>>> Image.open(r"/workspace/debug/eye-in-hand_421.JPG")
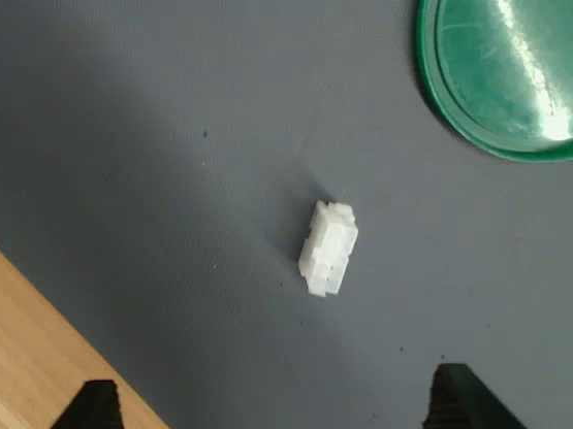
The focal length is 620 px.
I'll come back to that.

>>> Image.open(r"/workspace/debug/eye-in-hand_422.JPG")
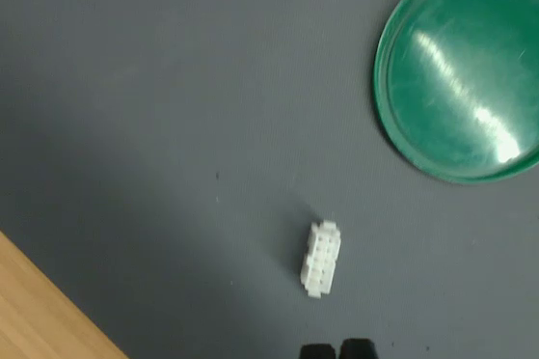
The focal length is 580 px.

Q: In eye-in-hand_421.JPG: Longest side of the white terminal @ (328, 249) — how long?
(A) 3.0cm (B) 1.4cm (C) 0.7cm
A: A
